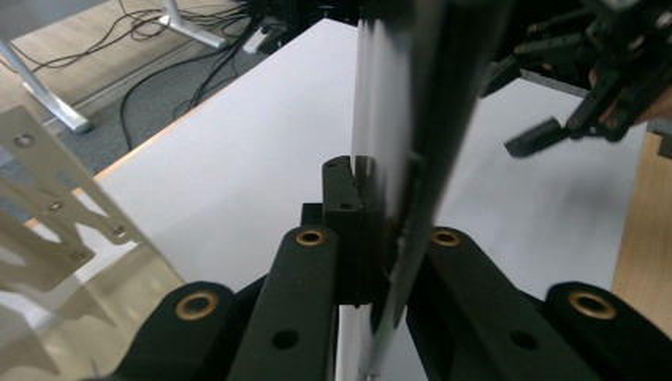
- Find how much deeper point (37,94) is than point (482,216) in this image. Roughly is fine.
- Around 1158 millimeters.
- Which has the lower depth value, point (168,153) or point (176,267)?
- Point (176,267).
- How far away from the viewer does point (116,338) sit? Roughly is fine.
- Around 287 millimeters.
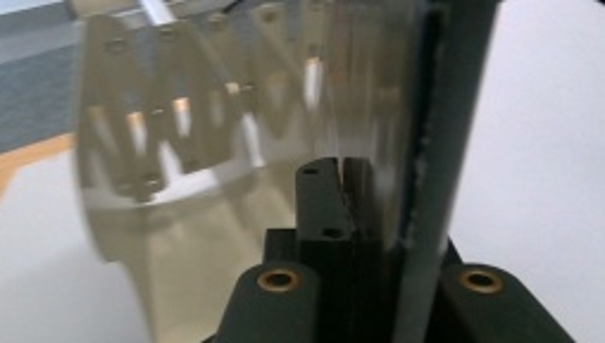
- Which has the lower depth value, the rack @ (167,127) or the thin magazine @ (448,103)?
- The thin magazine.
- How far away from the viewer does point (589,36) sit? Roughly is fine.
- Around 622 millimeters.
